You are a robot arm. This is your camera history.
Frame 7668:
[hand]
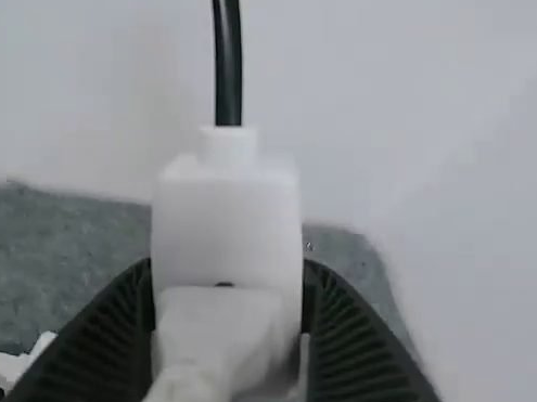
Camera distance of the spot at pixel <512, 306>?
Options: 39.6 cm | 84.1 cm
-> 39.6 cm
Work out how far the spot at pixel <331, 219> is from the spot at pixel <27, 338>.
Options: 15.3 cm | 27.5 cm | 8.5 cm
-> 27.5 cm
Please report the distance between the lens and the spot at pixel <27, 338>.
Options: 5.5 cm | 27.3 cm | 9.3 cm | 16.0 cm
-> 27.3 cm
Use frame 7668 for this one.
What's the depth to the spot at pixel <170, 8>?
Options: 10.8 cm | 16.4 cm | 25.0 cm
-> 25.0 cm
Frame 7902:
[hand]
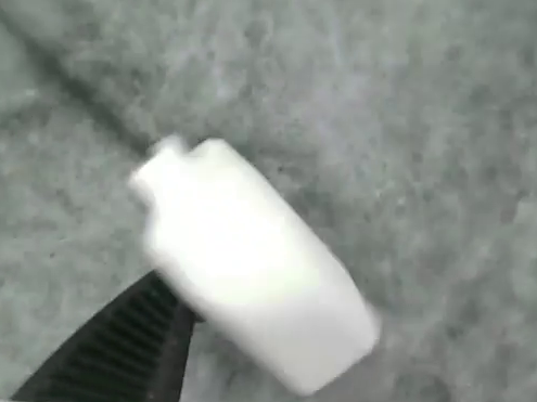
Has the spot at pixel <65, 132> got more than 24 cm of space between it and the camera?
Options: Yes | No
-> No
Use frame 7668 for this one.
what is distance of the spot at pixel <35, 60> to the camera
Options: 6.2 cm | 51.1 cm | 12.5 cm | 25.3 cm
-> 25.3 cm
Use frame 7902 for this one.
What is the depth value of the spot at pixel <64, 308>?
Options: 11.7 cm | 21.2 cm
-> 11.7 cm
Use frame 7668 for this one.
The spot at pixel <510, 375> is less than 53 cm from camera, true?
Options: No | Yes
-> Yes
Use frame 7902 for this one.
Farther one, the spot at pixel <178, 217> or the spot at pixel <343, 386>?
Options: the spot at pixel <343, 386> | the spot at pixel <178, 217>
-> the spot at pixel <343, 386>
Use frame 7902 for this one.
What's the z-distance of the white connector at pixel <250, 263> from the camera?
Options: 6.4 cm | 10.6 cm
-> 10.6 cm
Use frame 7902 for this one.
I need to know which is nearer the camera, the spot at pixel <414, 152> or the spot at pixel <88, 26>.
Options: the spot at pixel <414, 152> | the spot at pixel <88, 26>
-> the spot at pixel <88, 26>
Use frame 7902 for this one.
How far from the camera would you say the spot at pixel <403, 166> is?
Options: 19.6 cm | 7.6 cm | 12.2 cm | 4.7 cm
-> 12.2 cm
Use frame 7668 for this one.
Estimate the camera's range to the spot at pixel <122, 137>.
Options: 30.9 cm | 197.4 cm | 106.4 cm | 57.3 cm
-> 30.9 cm
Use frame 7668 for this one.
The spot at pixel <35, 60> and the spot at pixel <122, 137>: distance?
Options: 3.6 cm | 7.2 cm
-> 7.2 cm
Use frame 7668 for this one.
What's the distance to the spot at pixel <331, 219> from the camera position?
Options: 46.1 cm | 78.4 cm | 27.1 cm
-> 46.1 cm
